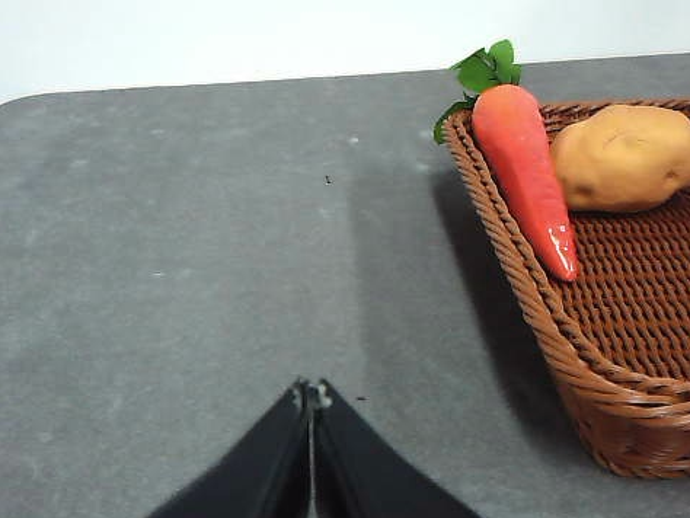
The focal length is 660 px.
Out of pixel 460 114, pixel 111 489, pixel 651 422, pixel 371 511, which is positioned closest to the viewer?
pixel 371 511

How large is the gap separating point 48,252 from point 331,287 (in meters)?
0.184

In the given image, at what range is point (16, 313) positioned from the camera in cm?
35.4

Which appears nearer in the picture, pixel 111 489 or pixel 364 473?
pixel 364 473

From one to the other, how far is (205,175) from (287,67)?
9.82 inches

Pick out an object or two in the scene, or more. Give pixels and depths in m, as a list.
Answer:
- carrot [526, 173]: 0.377 m
- wicker basket [620, 399]: 0.211 m

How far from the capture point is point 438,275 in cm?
38.3

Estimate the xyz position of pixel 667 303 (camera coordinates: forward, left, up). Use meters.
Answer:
(0.342, -0.161, -0.022)

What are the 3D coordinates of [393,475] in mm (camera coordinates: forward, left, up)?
(91, -7, -30)

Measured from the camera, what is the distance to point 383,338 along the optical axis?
335mm

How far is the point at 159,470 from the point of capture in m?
0.263

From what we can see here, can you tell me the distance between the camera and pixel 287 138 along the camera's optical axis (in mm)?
571

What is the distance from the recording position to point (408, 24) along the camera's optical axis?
2.301 feet

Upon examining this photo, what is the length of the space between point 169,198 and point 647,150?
12.22 inches

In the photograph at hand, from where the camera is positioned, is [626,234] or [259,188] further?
[259,188]

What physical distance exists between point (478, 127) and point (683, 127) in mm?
114

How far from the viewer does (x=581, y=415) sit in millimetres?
249

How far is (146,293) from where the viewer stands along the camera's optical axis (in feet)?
1.216
